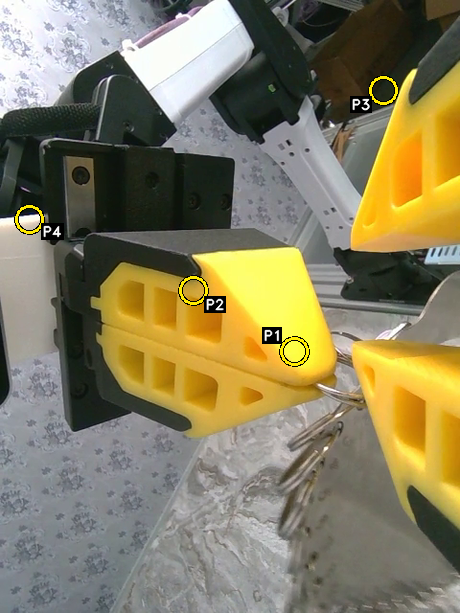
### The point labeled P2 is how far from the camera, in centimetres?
9.2

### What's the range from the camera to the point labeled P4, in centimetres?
13.0

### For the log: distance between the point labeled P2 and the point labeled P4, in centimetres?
7.6

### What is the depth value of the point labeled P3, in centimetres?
266.3

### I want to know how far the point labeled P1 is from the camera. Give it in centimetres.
8.5

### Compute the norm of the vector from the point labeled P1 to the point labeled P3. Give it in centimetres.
318.4

